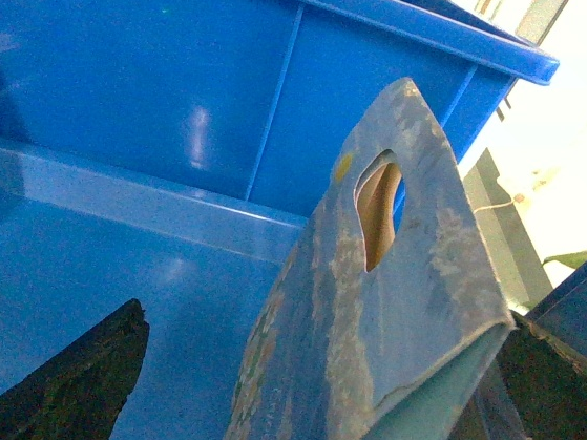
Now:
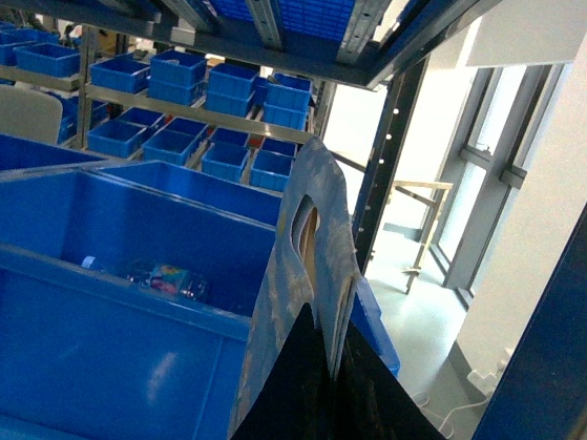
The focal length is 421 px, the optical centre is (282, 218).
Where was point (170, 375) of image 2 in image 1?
[231, 80]
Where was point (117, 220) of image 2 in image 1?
out of view
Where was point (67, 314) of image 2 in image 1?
out of view
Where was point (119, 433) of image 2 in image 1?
[167, 163]
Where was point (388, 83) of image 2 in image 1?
out of view
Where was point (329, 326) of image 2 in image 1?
on the gripper
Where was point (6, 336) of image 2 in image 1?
out of view
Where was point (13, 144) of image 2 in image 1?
out of view
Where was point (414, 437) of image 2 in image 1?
on the gripper
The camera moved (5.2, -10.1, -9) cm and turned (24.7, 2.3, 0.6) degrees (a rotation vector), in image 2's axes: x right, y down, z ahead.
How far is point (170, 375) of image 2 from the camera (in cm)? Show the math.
Match in image 1: (231, 80)
Lens distortion: small
Corrected for the turn = (231, 80) rotated by (-24.7, -2.3, -0.6) degrees = (216, 267)
Parallax in y = 267 - 375 = -108 px
Pixels from centre = 267 - 218 = 49 px
Depth = (focal length × move down - pixels from centre × move ahead) / parallax = (421 × (-10.1) - 49 × (-9)) / (-108) = (-4252.1 - (-441)) / (-108) = -3811.1 / (-108) = 35.3 cm
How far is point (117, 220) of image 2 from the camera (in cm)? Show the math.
Match in image 1: out of view, so can't triangulate
Depth ≈ 65.5 cm
